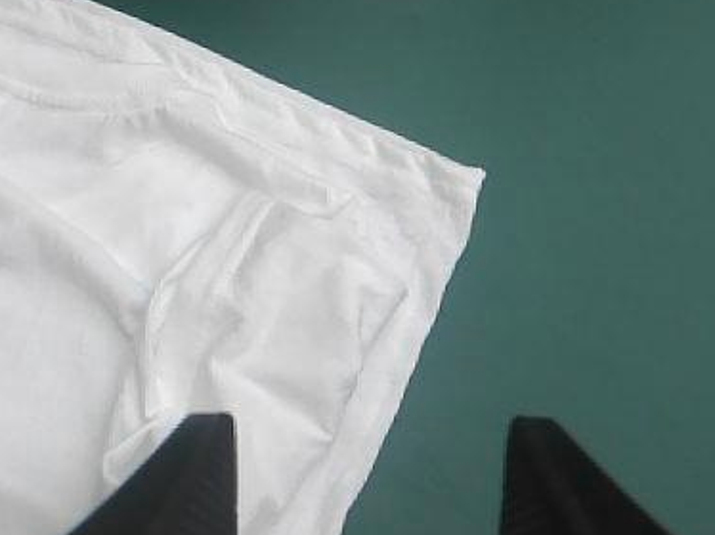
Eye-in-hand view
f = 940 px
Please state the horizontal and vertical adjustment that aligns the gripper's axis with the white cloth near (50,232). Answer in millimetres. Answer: left 142 mm, then down 76 mm
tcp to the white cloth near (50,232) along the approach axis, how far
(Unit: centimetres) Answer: 29.5 cm
